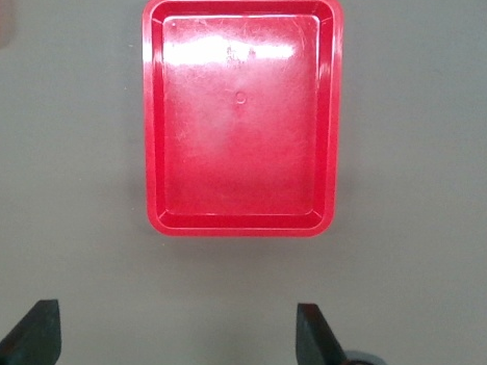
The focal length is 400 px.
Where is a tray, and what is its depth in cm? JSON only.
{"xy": [241, 64], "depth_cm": 56.0}
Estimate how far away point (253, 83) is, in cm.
56.4
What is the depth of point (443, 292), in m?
0.61
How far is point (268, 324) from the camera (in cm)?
62.6
